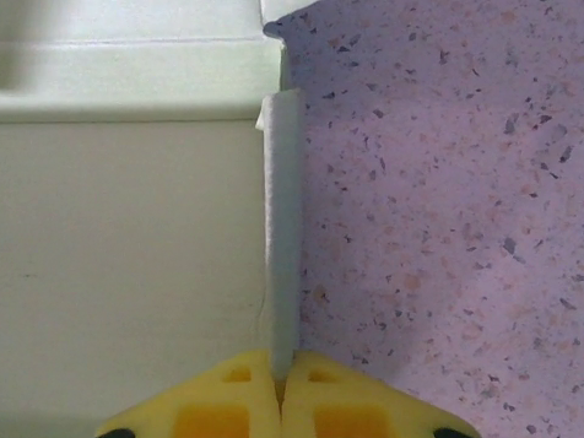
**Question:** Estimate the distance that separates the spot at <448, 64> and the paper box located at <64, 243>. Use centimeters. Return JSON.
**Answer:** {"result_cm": 11.4}

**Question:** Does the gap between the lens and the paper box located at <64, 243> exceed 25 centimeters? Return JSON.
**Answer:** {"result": false}

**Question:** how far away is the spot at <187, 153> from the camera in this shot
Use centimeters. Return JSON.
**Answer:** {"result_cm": 12.6}

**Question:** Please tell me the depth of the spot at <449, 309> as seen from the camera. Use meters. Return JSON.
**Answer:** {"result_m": 0.128}

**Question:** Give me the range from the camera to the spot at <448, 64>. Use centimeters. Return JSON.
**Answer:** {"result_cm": 12.8}

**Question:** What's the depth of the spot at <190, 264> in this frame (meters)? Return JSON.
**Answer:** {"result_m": 0.126}

